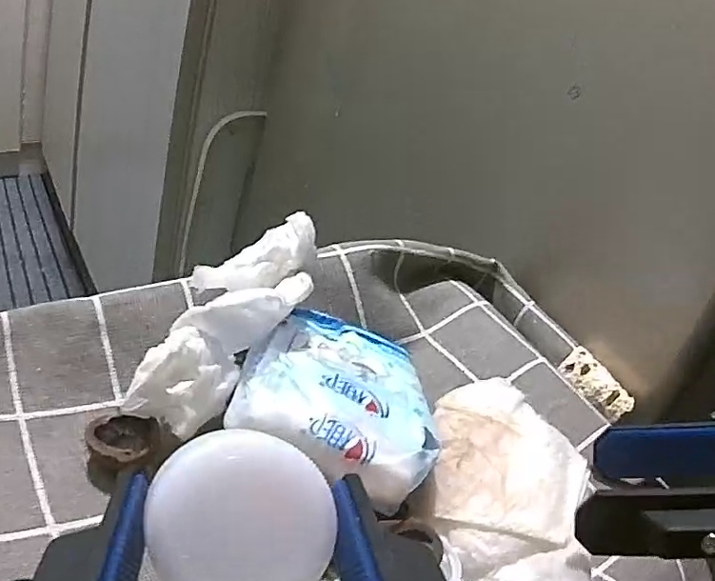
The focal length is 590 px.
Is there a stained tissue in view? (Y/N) Y
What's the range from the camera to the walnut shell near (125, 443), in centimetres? 14.7
